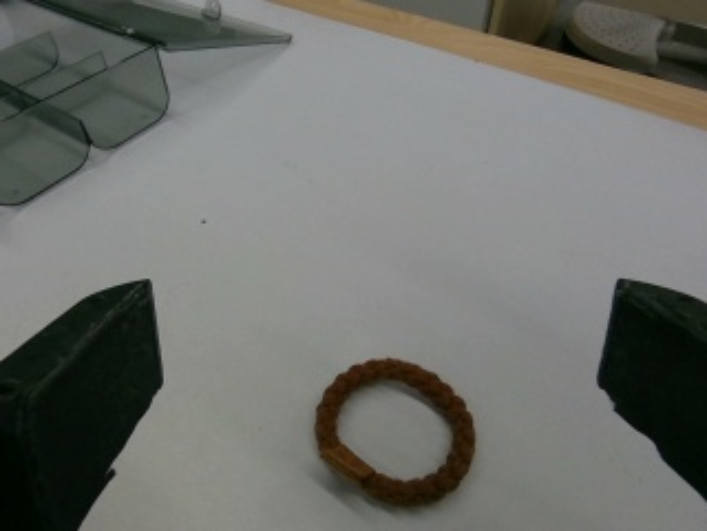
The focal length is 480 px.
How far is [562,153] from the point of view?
0.905ft

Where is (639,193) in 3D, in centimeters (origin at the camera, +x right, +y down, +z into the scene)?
(14.8, -3.7, 25.3)

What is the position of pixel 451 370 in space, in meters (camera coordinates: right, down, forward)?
(0.037, 0.040, 0.184)

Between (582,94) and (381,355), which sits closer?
(381,355)

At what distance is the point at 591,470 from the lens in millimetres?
160

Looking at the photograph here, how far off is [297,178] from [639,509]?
0.204 metres

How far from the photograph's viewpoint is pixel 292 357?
0.187 m

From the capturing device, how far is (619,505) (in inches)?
6.00

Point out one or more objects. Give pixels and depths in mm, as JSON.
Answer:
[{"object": "table", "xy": [487, 200], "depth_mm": 249}]

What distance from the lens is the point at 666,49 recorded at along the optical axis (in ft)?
4.958

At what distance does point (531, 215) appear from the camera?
24.2 cm

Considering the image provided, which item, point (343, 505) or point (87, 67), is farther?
point (87, 67)

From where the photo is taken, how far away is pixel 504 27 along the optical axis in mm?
1348

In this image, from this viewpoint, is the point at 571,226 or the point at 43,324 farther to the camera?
the point at 571,226

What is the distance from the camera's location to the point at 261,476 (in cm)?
15.7

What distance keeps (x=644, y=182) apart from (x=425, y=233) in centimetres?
12.6

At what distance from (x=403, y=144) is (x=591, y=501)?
0.652 ft

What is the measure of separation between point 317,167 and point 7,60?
0.893 ft
